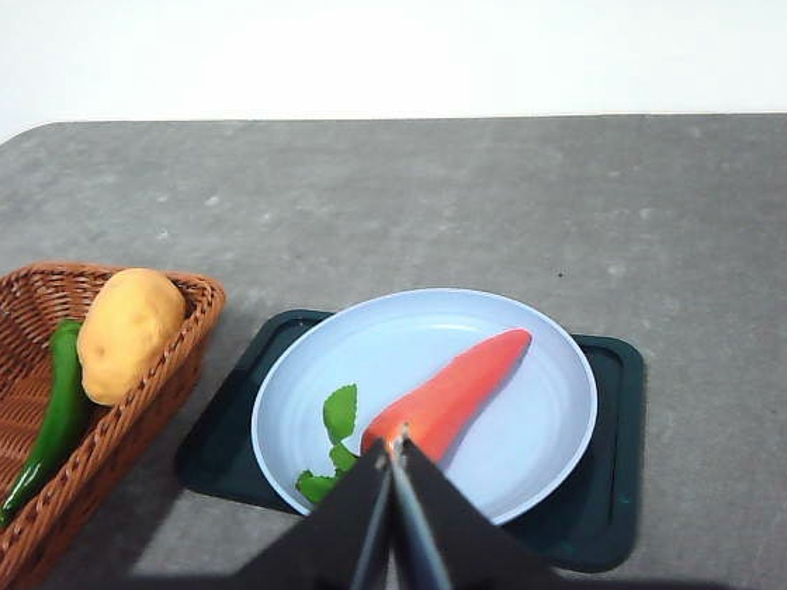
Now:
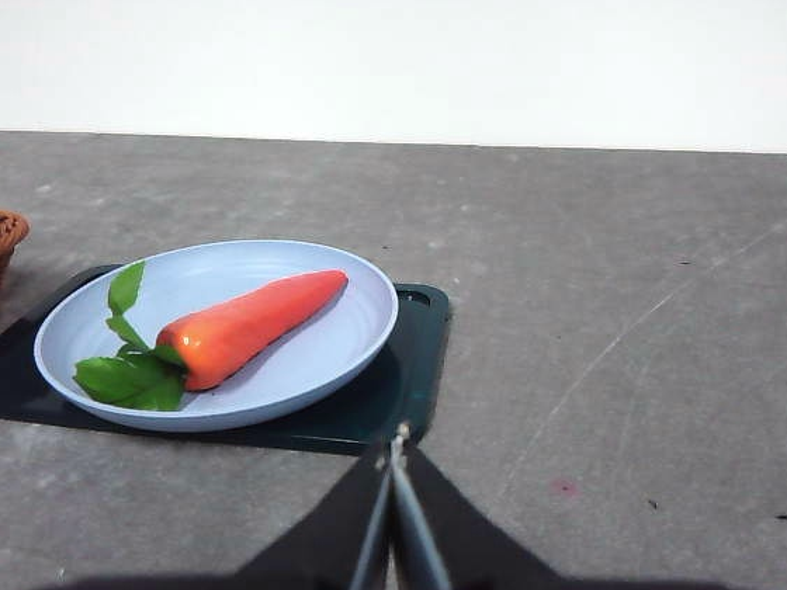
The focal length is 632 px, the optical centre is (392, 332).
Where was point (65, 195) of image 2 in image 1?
[234, 210]
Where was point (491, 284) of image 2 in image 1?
[686, 330]
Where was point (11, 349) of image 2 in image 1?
[226, 413]
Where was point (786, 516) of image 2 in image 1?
out of view
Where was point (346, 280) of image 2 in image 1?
[529, 339]
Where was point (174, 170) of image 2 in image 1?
[330, 170]
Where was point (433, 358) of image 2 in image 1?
[634, 445]
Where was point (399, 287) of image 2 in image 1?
[584, 341]
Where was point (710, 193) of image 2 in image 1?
out of view
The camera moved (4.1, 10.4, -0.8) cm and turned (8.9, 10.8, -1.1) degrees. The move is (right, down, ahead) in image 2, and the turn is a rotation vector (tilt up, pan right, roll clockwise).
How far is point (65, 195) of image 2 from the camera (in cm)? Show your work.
In image 1: (234, 210)
Lens distortion: small
Without the rotation = (234, 210) rotated by (-8.9, -10.8, 1.1) degrees = (105, 301)
Disparity in y = 301 - 195 = 106 px
Pixels from centre = 301 - 332 = -31 px
Depth = (focal length × move down - pixels from centre × move ahead) / disparity = (632 × 10.4 - (-31) × (-0.8)) / 106 = (6572.8 - 24.8) / 106 = 6548 / 106 = 61.8 cm
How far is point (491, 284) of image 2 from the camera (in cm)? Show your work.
In image 1: (686, 330)
Lens distortion: small
Without the rotation = (686, 330) rotated by (-8.9, -10.8, 1.1) degrees = (553, 430)
Disparity in y = 430 - 284 = 146 px
Pixels from centre = 430 - 332 = 98 px
Depth = (focal length × move down - pixels from centre × move ahead) / disparity = (632 × 10.4 - 98 × (-0.8)) / 146 = (6572.8 - (-78.4)) / 146 = 6651.2 / 146 = 45.6 cm
